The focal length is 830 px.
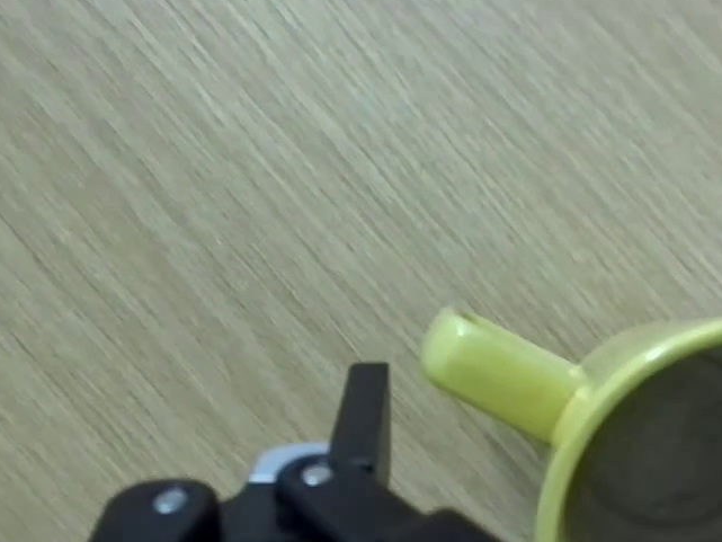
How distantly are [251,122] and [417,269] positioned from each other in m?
0.069

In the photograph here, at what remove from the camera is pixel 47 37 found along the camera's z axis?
0.271 metres

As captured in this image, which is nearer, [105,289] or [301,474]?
[301,474]

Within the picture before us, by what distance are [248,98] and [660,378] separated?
154mm

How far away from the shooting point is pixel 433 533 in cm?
9.4

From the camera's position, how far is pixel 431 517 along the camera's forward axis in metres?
0.097

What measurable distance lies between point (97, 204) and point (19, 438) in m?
0.080

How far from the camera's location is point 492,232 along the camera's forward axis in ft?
0.844

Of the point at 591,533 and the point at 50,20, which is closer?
the point at 591,533

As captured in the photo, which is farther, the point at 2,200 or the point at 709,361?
the point at 2,200

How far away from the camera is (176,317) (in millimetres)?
271

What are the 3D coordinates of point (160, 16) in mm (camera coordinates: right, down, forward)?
(-60, -78, 266)

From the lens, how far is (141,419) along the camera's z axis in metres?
0.275

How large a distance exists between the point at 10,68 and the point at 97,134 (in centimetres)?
3.3

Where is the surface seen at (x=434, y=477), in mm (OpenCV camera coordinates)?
(24, 67, 264)

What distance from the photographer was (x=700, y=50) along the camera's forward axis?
0.246 meters

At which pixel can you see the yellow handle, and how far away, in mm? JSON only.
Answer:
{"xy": [505, 371], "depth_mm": 171}

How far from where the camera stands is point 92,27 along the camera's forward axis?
269 mm
